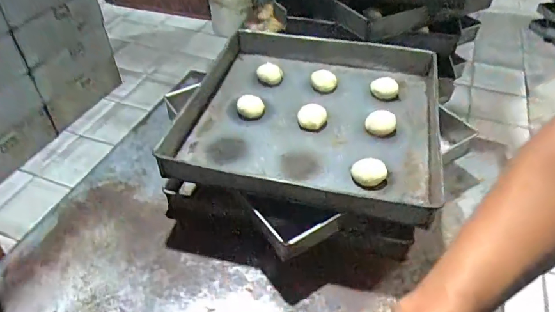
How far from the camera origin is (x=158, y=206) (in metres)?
0.83

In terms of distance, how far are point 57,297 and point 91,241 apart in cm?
11.3

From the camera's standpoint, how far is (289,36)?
39.22 inches

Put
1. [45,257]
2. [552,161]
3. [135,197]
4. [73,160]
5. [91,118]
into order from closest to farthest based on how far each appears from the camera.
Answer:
1. [552,161]
2. [45,257]
3. [135,197]
4. [73,160]
5. [91,118]

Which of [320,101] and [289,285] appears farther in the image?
[320,101]

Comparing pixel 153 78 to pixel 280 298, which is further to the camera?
pixel 153 78

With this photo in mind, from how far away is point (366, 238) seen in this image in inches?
27.47

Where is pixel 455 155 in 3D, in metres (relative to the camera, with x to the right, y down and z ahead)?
(0.375, -0.002, 0.884)

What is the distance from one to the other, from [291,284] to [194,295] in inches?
6.51

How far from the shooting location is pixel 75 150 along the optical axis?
2207 millimetres

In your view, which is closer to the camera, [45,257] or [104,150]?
[45,257]

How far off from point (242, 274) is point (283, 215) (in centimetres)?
13.8

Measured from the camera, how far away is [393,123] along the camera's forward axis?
807 mm

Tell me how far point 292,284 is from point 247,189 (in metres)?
0.20

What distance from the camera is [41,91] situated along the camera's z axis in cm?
216.6

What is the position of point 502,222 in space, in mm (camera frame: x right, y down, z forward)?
(199, 59, 373)

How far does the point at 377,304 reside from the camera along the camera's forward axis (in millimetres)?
671

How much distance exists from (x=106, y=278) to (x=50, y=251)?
0.424 feet

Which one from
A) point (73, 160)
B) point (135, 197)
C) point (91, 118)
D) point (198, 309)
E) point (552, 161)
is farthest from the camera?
point (91, 118)

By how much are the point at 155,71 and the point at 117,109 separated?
36.7 cm

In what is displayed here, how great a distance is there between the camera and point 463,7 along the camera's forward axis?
3.866 ft

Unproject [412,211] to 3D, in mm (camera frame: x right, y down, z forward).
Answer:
(200, 83, 621)

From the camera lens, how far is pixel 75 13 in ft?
7.33
